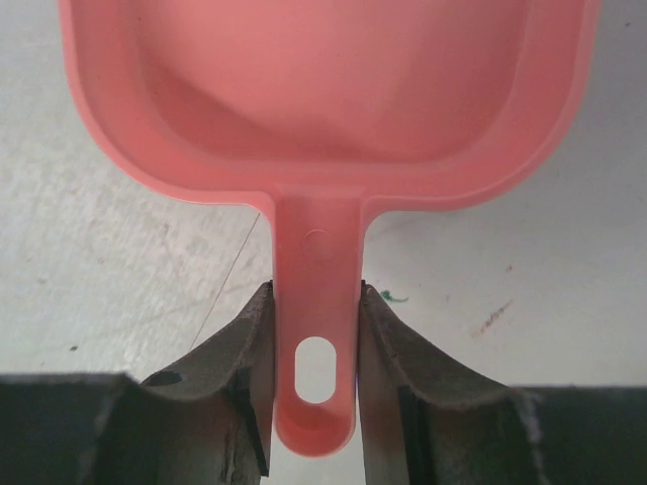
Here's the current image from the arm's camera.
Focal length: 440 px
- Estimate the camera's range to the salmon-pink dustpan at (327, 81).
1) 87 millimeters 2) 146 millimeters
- 2
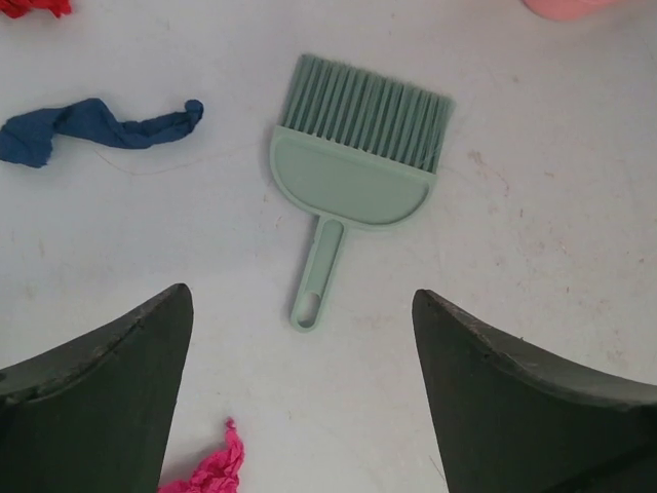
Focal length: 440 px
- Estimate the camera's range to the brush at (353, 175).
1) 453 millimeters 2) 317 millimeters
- 2
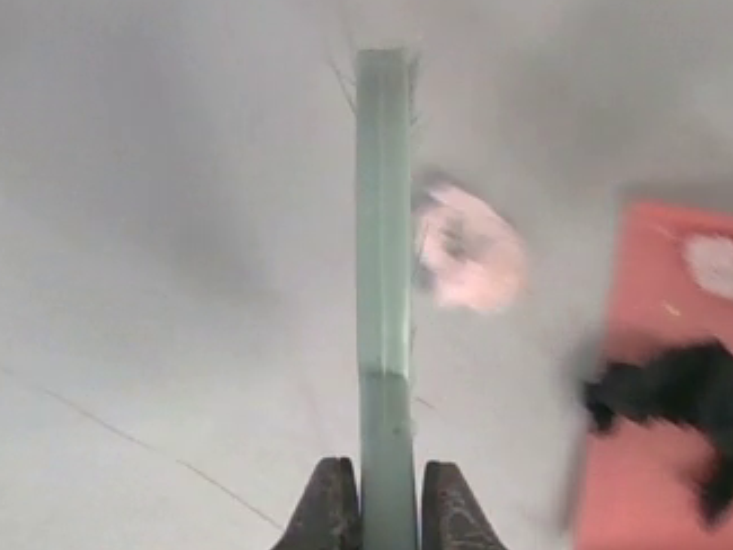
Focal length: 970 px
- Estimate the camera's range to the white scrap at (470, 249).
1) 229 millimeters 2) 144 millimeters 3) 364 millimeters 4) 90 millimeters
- 3
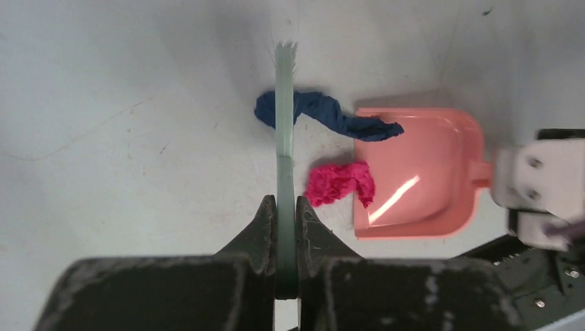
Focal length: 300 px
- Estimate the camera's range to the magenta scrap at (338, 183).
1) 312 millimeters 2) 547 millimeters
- 1
